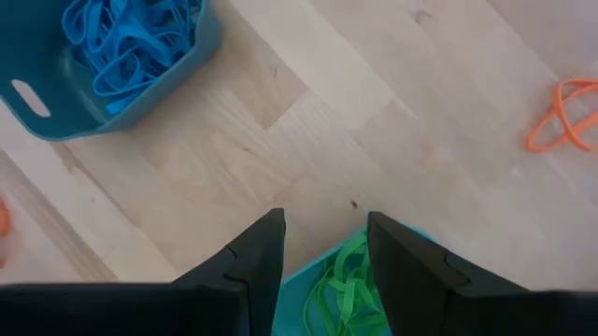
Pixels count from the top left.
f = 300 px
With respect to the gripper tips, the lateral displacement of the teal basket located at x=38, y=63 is 21.4 cm to the left.
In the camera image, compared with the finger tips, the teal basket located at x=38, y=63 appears higher.
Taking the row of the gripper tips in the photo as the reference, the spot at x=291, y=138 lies above it.
